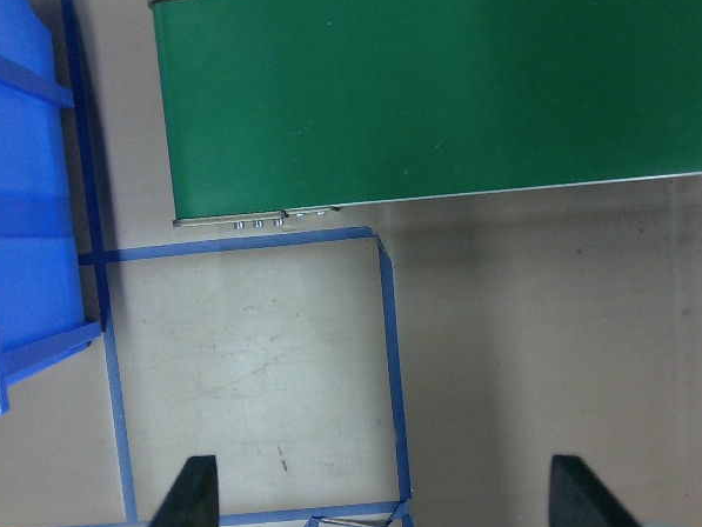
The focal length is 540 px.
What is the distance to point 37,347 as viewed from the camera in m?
0.375

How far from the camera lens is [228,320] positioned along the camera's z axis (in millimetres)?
459

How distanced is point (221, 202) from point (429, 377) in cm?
22.4

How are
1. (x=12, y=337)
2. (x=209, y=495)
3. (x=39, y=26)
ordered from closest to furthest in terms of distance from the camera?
(x=209, y=495)
(x=12, y=337)
(x=39, y=26)

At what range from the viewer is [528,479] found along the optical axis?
0.466 m

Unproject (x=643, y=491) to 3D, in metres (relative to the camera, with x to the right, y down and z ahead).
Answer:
(0.252, 0.196, 0.465)

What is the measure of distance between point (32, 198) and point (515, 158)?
1.143 ft

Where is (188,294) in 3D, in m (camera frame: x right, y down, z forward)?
(-0.137, 0.026, 0.458)

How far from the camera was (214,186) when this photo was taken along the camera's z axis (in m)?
0.381

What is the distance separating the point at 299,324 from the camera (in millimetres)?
458

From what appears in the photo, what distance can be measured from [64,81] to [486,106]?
1.114 ft

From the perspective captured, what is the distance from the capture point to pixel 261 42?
1.231 feet

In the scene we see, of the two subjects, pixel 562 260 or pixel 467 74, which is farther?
pixel 562 260

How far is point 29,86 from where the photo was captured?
386 millimetres

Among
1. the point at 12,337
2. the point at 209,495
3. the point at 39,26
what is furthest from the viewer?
the point at 39,26

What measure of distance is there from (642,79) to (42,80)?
431 millimetres

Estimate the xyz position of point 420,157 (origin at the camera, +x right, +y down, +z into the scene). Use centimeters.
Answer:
(4.8, -7.4, 37.9)

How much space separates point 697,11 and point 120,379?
52.1 centimetres

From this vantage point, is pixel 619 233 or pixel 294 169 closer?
pixel 294 169

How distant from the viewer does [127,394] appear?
465 millimetres

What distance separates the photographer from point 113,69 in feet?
1.461

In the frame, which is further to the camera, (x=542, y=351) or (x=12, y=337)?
(x=542, y=351)

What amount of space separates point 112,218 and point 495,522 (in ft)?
1.370
